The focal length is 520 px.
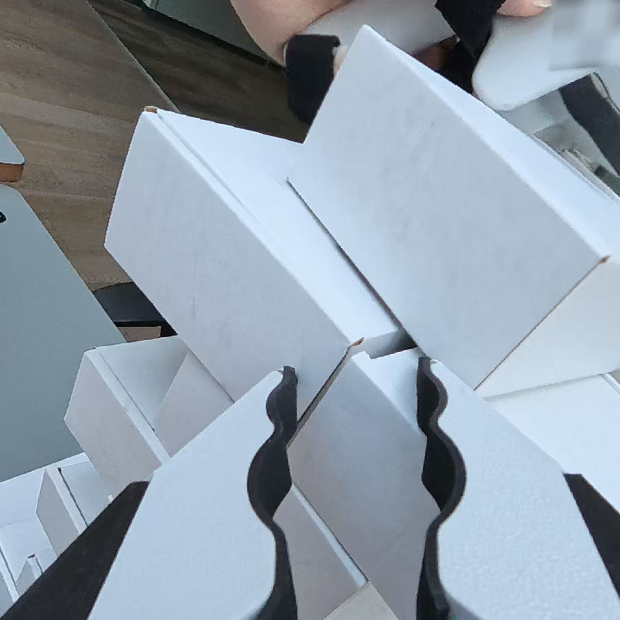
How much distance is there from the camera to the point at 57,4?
375.6cm

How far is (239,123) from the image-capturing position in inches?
155.46

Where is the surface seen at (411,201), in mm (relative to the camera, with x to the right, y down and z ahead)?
(30, -27, 153)

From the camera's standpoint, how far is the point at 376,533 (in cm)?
13.9

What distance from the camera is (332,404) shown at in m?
0.146

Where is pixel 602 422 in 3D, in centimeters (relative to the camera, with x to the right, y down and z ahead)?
(11.2, 4.4, 18.1)

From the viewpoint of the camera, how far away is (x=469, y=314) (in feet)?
0.458

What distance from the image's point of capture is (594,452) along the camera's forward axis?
0.519 ft

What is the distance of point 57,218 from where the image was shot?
214.2cm

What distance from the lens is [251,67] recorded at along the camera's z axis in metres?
5.085

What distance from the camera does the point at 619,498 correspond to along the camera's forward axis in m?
0.145
